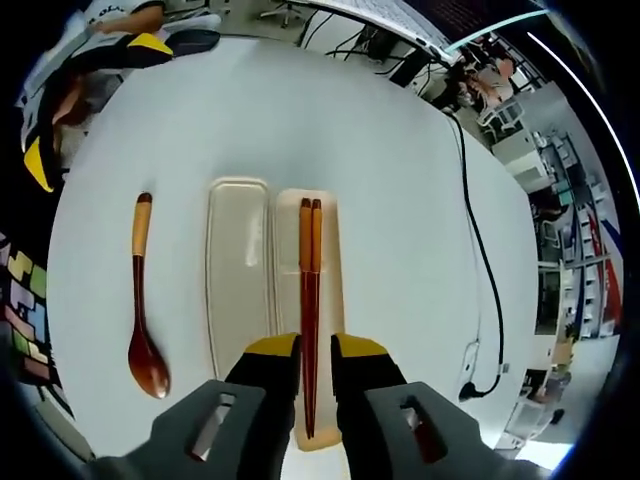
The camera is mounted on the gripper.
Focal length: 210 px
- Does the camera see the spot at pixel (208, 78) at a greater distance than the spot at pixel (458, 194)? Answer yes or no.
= No
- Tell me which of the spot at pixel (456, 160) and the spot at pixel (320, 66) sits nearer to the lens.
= spot at pixel (320, 66)
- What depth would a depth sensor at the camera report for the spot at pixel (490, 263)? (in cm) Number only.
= 28.5
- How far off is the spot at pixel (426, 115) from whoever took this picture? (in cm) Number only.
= 29.8
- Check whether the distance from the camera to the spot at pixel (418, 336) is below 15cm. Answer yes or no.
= No
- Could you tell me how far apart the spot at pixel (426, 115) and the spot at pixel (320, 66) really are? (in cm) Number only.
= 20.6
